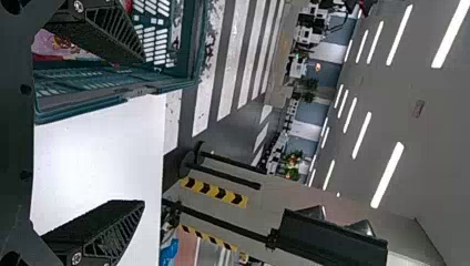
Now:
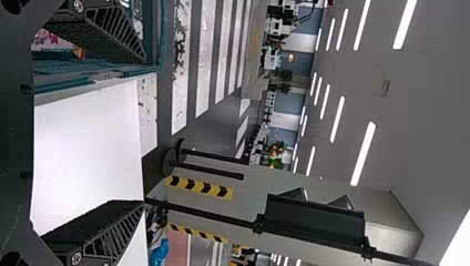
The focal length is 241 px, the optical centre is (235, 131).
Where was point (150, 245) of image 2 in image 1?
[160, 244]
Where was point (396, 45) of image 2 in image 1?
[435, 64]
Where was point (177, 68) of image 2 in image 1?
[204, 71]
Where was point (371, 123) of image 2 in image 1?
[400, 144]
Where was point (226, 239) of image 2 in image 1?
[236, 248]
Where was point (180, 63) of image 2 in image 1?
[207, 66]
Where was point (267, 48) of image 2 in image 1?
[294, 56]
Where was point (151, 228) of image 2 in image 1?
[163, 228]
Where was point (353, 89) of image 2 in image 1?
[381, 106]
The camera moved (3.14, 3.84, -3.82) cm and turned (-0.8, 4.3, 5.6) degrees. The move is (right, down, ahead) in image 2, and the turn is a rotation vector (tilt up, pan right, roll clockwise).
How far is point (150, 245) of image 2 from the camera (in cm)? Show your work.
Same point in image 1: (160, 244)
Lens distortion: small
Without the rotation = (160, 244) rotated by (0.8, -4.3, -5.6) degrees = (152, 250)
Disparity in y = 250 − 245 = 5 px, too small to triangulate
Estimated depth ≈ 256.2 cm
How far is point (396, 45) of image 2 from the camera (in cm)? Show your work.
Same point in image 1: (435, 64)
Lens distortion: small
Without the rotation = (435, 64) rotated by (0.8, -4.3, -5.6) degrees = (400, 47)
Disparity in x = 400 − 396 = 4 px, too small to triangulate
Estimated depth ≈ 355.7 cm
